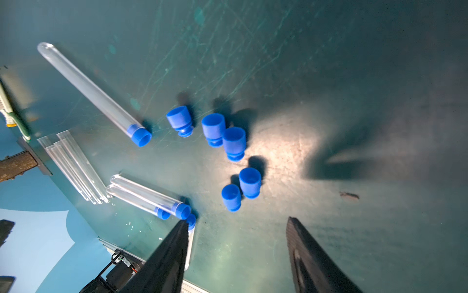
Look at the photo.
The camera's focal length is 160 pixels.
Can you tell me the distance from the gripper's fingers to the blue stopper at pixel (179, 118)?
7.8 centimeters
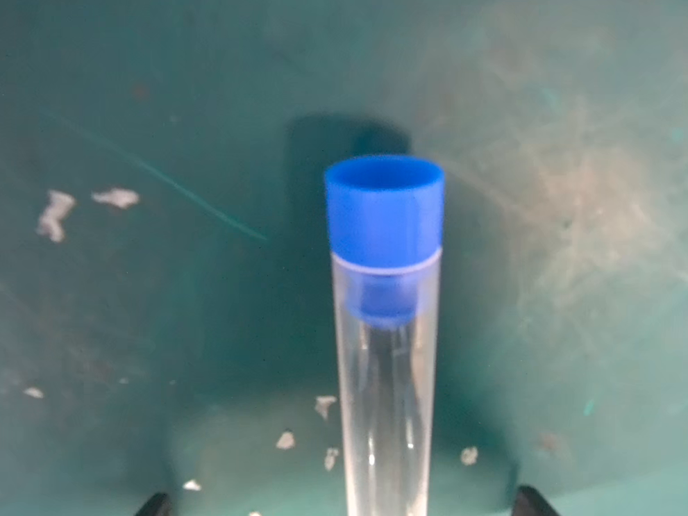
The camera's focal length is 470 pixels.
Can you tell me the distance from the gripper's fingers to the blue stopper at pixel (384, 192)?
6.5 centimeters
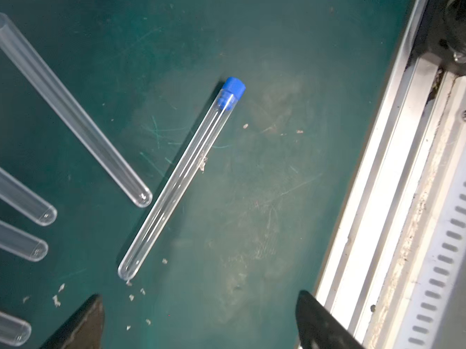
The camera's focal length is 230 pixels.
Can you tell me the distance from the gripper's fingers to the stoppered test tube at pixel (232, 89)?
13.0 centimeters
